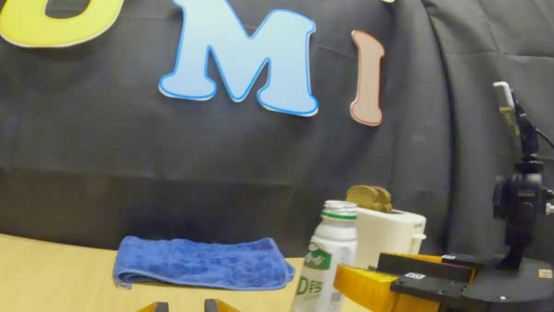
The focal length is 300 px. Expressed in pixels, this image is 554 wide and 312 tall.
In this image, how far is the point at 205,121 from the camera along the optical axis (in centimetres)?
61.9

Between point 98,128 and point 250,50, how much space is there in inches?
16.28

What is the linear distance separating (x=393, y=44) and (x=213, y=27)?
621mm

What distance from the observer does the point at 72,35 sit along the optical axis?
0.468 metres

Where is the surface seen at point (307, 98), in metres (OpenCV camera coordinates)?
(0.083, -0.161, 0.721)

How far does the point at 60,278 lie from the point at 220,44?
0.661 meters

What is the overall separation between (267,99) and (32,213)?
2.034 ft

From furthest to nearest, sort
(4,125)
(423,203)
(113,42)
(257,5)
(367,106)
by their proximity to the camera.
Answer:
1. (423,203)
2. (367,106)
3. (257,5)
4. (113,42)
5. (4,125)

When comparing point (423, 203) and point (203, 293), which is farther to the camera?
point (423, 203)

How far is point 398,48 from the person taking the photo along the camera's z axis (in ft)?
2.954

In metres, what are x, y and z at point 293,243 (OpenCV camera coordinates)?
(0.053, 0.249, 0.716)

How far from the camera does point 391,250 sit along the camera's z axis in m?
0.546

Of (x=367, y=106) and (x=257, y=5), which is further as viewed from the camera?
(x=367, y=106)

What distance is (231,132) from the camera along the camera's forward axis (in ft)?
2.108

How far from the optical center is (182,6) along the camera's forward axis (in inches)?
24.06

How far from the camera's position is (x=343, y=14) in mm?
815

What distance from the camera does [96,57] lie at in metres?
0.518

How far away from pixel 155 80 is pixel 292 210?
0.473 meters

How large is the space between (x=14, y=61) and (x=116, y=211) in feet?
1.532

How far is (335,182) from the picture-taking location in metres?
0.752

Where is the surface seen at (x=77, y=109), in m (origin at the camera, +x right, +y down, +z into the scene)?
(-0.408, -0.121, 0.497)

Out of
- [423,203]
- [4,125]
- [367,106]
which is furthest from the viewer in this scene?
[423,203]

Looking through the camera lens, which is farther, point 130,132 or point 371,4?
point 371,4
